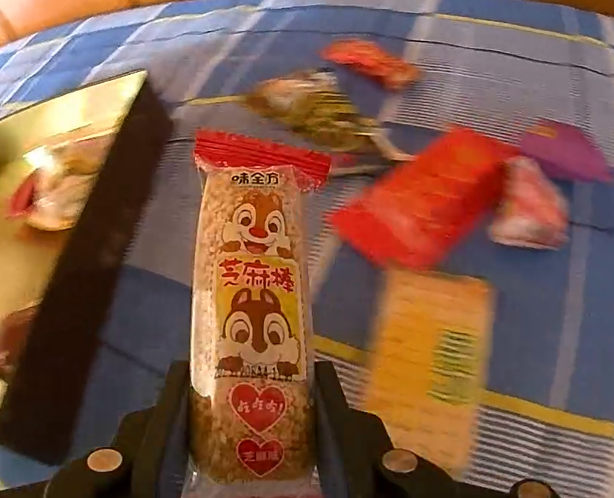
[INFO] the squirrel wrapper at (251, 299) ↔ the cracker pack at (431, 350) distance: 4.0 inches
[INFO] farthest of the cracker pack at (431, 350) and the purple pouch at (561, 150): The purple pouch
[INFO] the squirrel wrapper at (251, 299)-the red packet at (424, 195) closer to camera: The squirrel wrapper
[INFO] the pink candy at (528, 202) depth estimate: 8.0 inches
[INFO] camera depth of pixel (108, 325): 9.5 inches
